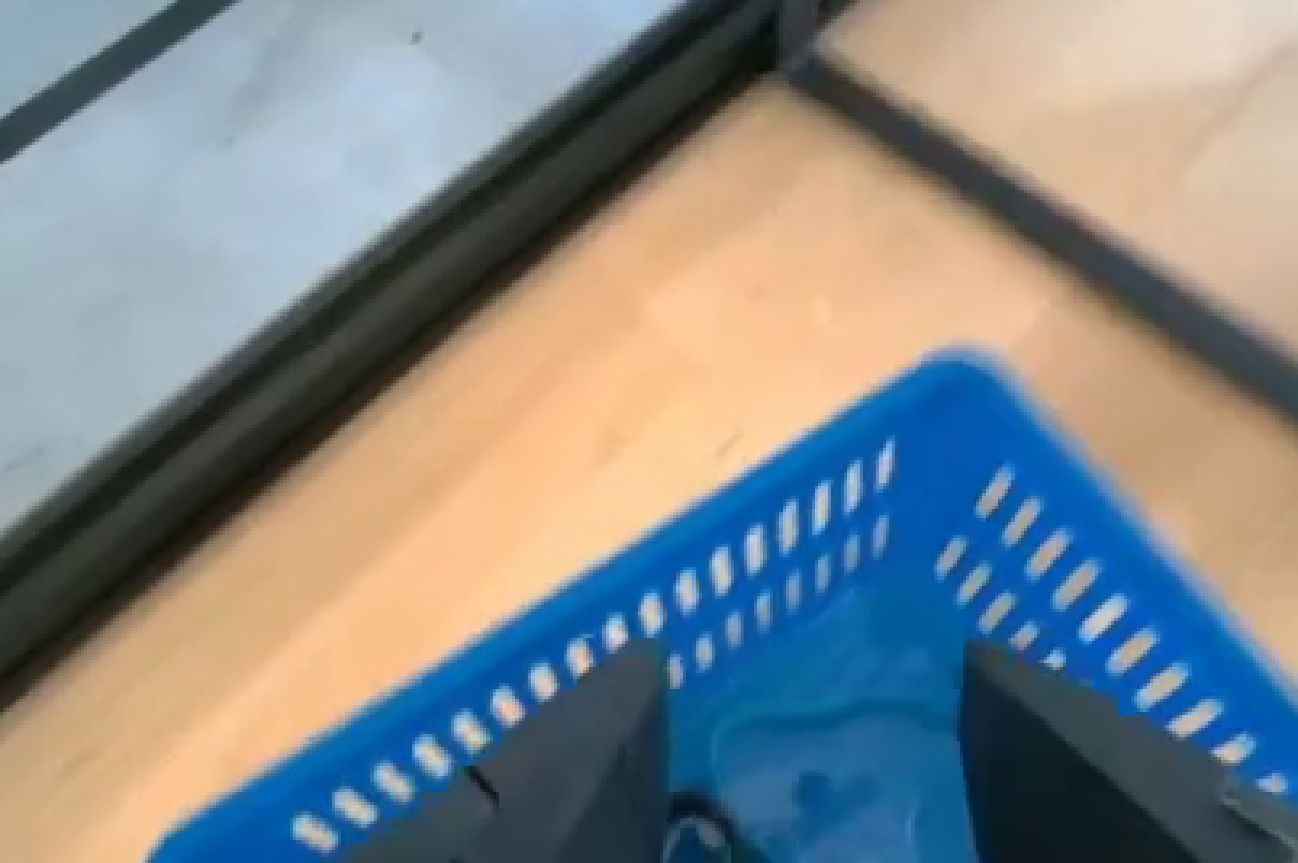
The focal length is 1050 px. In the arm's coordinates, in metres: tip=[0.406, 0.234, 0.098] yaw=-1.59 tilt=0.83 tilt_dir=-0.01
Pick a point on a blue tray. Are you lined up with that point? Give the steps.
Blue tray: pixel (932, 529)
Spot straight below the gripper: (775, 845)
Offset right in the image ≈ 0.032 m
Offset up in the image ≈ 0.056 m
Image right, in the arm's axes = (cos(yaw), sin(yaw)) = (cos(-1.59), sin(-1.59)) = (-0.019, -1.000)
Image up, in the arm's axes = (-sin(yaw), cos(yaw)) = (1.000, -0.019)
Move = offset right × image right + offset up × image up = 0.032 × (-0.019, -1.000) + 0.056 × (1.000, -0.019) = (0.055, -0.033) m
Goal = tip + move = (0.406, 0.234) + (0.055, -0.033) = (0.461, 0.201) m
Distance to move = √(0.055² + (-0.033)²) = 0.064 m
Lined up (within 0.02 m)? 0.064 ≥ 0.02, so no
